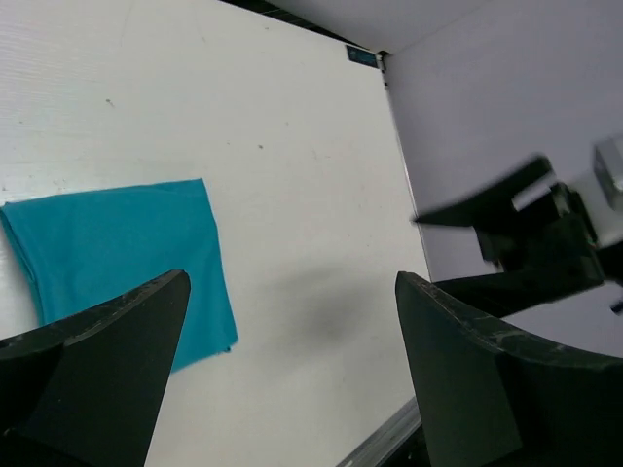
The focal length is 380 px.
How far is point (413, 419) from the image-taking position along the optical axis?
0.685 metres

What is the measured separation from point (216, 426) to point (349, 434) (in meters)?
0.241

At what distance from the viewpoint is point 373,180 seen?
74.0 cm

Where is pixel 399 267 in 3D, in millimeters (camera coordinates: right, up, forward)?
(187, -59, 751)

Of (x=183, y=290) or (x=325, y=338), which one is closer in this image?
(x=183, y=290)

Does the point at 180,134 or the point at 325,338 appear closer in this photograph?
the point at 180,134

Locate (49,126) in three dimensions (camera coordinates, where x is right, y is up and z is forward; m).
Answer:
(-0.250, 0.108, 0.370)

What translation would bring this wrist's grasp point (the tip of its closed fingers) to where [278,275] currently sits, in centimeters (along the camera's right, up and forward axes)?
(-3.0, -3.8, 39.1)

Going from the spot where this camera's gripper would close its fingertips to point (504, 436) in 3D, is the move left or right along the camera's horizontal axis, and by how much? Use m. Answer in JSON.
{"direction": "right", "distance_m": 0.042}

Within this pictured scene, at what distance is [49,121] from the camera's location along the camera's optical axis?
371 mm

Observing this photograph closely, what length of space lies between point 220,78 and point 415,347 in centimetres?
49.6

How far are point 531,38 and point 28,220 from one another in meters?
0.823

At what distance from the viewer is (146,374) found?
0.372 feet

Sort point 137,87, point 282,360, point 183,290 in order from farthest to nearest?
1. point 282,360
2. point 137,87
3. point 183,290

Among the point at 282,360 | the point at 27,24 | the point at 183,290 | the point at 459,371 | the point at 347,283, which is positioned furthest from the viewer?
the point at 347,283

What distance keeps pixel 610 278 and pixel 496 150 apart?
0.483 m

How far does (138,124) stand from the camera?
1.423 ft

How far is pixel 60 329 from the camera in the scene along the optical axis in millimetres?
88

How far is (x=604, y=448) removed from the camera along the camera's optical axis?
2.00 inches

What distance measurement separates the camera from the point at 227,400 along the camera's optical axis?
454 mm

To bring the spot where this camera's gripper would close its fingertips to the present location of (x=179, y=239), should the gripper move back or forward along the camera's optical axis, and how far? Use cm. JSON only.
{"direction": "forward", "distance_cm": 26.3}

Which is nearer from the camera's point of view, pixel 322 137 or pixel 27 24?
pixel 27 24

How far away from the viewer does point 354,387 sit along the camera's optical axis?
610mm

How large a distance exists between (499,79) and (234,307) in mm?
665

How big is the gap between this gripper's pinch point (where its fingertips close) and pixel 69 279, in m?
0.265

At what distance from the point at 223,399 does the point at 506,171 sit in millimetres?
668

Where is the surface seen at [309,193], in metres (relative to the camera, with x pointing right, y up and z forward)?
(0.008, 0.070, 0.610)
